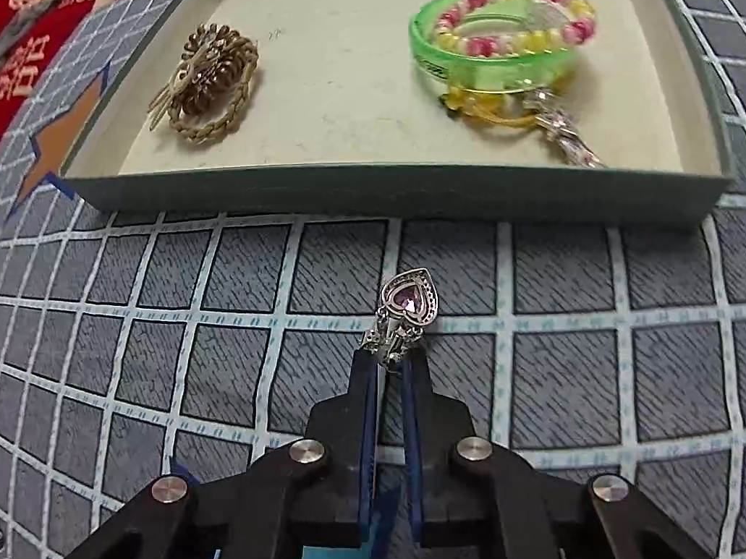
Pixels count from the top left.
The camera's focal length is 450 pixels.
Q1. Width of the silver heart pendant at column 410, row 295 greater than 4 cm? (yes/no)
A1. no

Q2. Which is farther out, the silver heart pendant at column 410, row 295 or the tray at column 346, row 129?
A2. Of the silver heart pendant at column 410, row 295 and the tray at column 346, row 129, the camera is farther from the tray.

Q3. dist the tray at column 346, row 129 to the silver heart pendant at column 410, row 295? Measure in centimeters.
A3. The distance of the tray at column 346, row 129 from the silver heart pendant at column 410, row 295 is about 8.5 cm.

